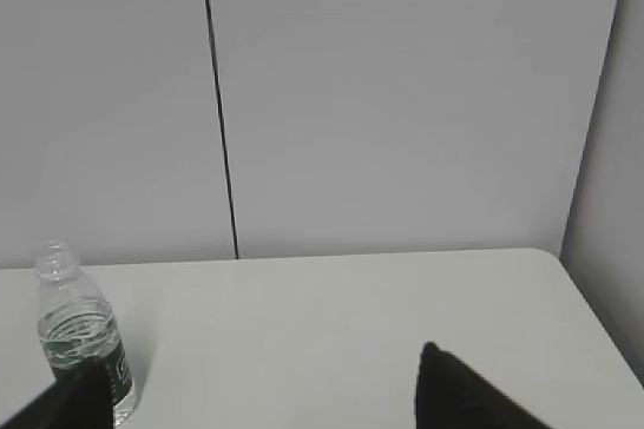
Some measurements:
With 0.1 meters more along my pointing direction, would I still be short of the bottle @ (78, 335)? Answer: Yes
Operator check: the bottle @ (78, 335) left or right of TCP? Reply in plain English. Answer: The bottle @ (78, 335) lies to the gripper's left.
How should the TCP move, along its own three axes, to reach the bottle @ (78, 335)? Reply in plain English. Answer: Move the gripper 0.141 meters to the left, 0.168 meters down and 0.295 meters forward.
